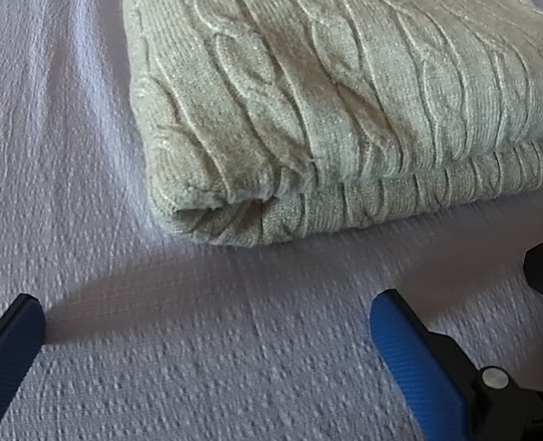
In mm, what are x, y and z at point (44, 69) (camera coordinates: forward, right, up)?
(153, -106, 71)

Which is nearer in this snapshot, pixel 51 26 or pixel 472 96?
pixel 472 96

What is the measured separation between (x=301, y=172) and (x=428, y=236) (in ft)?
0.221

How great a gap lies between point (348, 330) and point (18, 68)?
18.5 centimetres

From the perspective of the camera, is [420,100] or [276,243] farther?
[276,243]

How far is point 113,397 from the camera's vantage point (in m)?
0.096

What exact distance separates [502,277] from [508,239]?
20 millimetres

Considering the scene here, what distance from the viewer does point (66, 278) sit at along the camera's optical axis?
11.0 centimetres

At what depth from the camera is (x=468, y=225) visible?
5.76 inches

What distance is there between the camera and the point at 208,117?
95mm

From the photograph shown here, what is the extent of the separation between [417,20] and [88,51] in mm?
146

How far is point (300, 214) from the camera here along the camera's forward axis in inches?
4.75

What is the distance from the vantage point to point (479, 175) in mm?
137

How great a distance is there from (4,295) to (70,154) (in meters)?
0.060

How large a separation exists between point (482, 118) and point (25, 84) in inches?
7.40

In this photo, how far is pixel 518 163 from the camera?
0.466 feet

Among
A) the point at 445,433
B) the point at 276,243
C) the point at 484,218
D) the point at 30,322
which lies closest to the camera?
the point at 445,433

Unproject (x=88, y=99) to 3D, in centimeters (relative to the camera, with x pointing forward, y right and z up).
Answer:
(14.8, -7.7, 5.2)

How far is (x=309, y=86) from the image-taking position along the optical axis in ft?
0.320

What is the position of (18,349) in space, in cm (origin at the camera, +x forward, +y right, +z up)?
(8.3, -6.5, -3.6)

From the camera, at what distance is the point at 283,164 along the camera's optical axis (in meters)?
0.100

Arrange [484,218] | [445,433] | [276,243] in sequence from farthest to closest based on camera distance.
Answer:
[484,218], [276,243], [445,433]

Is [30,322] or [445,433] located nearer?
[445,433]
